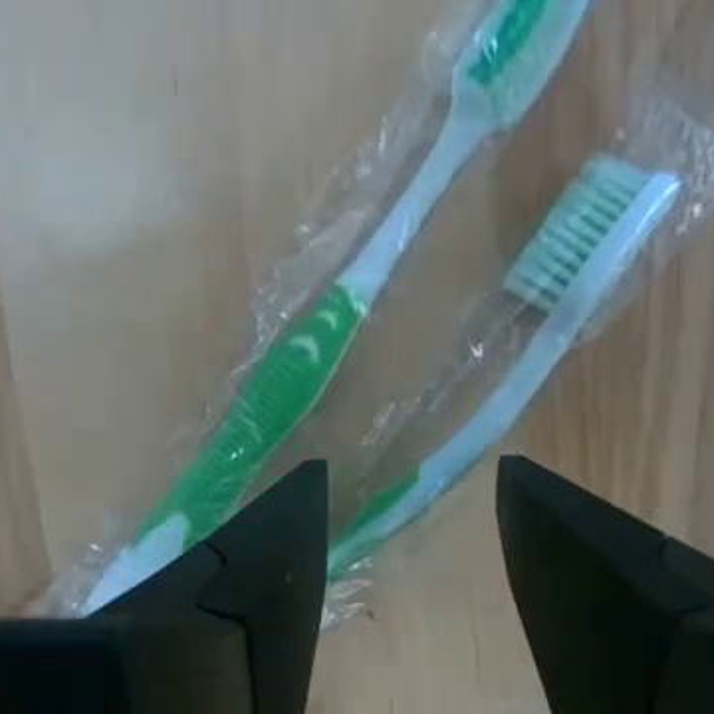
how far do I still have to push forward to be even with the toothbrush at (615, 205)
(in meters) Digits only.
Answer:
0.017
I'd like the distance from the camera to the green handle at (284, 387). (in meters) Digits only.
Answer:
0.111
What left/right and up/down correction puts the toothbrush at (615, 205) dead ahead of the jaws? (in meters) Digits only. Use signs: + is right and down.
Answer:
[0.034, -0.043]
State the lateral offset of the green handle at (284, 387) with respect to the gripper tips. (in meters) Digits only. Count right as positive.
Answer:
-0.023
